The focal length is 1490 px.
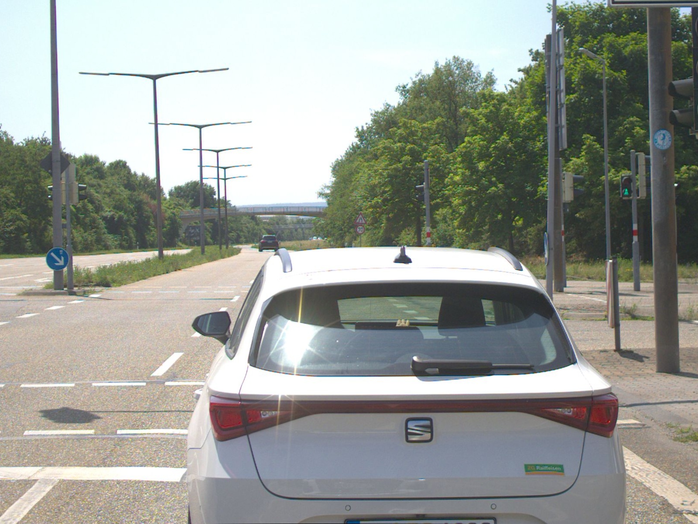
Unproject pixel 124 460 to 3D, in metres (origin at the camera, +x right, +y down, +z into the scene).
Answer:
(-1.53, 1.33, 10.13)

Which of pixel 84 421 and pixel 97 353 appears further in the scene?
pixel 97 353

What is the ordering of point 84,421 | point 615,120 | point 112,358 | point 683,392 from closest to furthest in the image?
point 84,421 → point 683,392 → point 112,358 → point 615,120

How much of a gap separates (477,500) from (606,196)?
55277 mm

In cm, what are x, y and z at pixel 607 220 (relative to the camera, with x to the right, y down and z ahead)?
(1033, -163, 5969)

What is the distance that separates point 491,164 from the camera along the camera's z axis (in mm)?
63089

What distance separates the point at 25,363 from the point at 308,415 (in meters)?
13.2

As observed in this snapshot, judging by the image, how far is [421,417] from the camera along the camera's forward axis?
5.01 metres

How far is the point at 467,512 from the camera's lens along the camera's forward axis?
4.97 m

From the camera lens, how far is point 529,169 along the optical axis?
62.3m

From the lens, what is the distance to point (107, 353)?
18909 millimetres

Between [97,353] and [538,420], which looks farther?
[97,353]

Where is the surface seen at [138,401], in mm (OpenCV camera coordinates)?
(-1933, 1267, 13713)

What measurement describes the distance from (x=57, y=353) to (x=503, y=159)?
47.3 metres

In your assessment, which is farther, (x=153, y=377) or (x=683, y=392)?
(x=153, y=377)

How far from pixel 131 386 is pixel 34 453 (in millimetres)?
4559

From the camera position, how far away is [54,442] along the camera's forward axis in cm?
1090

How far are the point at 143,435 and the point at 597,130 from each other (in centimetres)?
5066

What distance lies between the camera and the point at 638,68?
59897 millimetres

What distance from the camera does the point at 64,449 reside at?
34.6 feet

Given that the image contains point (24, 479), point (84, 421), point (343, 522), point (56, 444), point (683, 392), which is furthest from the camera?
point (683, 392)

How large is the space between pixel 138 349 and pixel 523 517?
15.1 meters

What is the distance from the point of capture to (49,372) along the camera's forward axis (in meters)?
16.5
